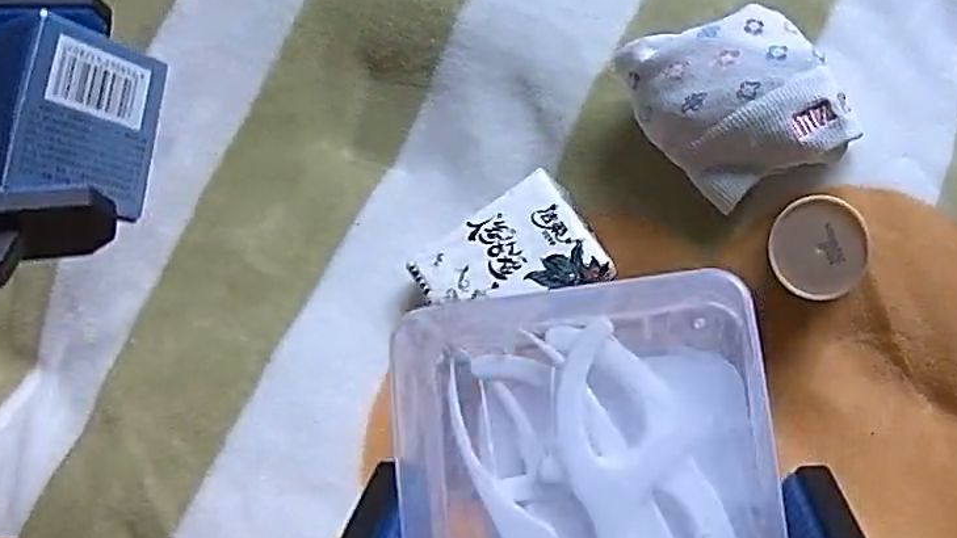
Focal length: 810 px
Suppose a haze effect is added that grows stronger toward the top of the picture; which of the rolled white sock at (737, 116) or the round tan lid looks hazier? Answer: the rolled white sock
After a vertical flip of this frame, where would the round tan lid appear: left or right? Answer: right
